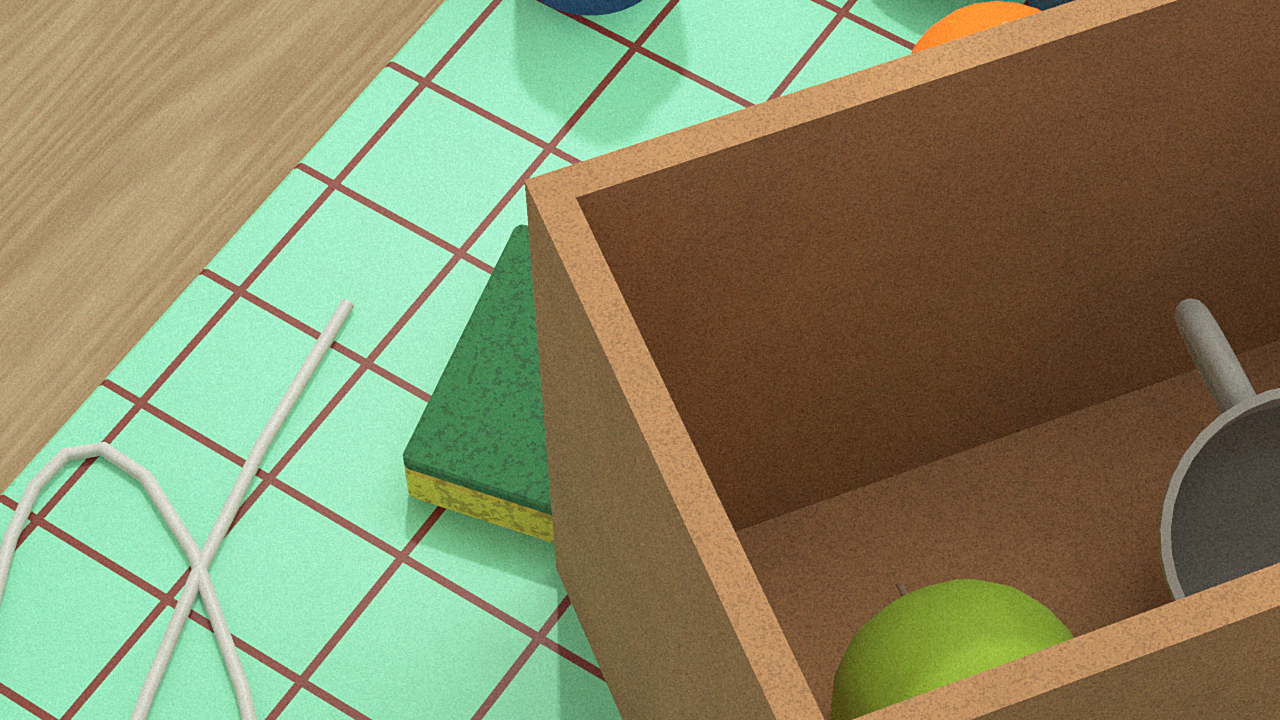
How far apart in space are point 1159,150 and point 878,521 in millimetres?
172

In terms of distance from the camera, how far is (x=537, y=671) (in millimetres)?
1060

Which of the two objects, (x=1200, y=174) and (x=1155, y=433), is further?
(x=1155, y=433)

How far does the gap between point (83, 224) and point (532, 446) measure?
980mm

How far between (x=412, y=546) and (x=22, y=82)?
1056mm

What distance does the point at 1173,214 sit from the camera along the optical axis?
1.026m

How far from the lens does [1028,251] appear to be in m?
1.010

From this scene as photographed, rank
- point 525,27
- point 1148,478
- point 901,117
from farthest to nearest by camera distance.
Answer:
point 525,27
point 1148,478
point 901,117

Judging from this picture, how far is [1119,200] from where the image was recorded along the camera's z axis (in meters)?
1.007

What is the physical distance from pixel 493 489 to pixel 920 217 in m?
0.188

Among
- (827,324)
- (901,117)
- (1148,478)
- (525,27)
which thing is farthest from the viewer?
(525,27)

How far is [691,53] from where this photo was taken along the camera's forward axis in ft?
3.945

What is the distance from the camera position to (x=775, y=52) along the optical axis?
1.202m

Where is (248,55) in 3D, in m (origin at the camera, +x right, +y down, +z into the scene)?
(-0.253, -0.197, 2.073)

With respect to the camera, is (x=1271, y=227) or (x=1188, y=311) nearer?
(x=1188, y=311)

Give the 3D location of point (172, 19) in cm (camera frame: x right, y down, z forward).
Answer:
(-30.5, -22.2, 209.0)

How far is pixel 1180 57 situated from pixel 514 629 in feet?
0.966

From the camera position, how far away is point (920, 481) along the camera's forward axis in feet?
3.590

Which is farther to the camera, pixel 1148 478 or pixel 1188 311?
pixel 1148 478

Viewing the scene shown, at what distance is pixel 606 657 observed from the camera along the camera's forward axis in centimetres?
103.9

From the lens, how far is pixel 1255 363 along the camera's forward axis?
111.8 cm

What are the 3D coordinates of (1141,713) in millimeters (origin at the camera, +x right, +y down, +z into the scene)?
(132, 93, 842)

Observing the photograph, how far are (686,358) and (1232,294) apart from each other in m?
0.212
